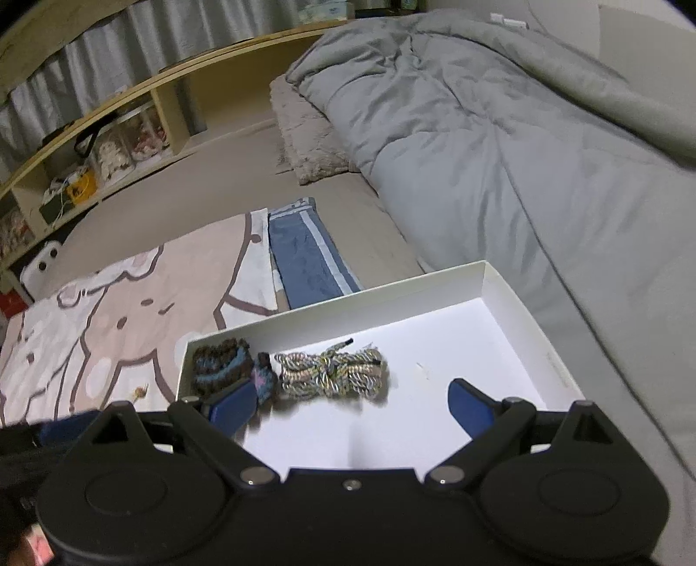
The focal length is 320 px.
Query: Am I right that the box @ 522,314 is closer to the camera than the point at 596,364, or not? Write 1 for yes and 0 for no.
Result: 0
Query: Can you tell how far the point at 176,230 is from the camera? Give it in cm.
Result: approximately 57.5 centimeters
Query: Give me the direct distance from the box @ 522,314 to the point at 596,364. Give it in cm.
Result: approximately 8.2 centimeters
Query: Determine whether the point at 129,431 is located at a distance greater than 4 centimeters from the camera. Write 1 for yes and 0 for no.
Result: 1
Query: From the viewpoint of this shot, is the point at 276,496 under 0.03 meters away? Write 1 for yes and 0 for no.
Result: 0
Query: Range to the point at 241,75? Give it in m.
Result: approximately 0.926 meters
